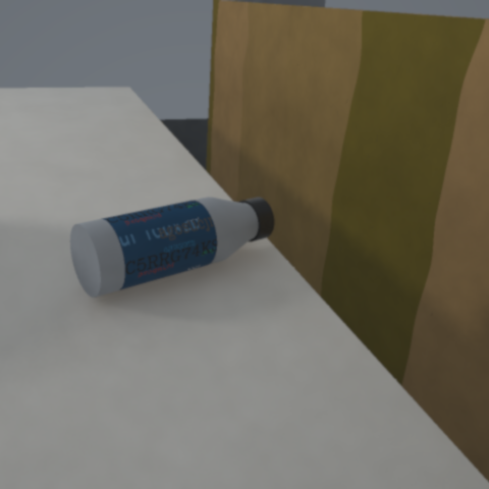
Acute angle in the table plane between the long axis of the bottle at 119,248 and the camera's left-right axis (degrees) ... 39 degrees
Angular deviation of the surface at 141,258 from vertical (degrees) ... 12 degrees
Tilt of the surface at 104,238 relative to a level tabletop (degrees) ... 36 degrees
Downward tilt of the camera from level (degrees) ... 25 degrees
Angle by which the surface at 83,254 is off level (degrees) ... 90 degrees
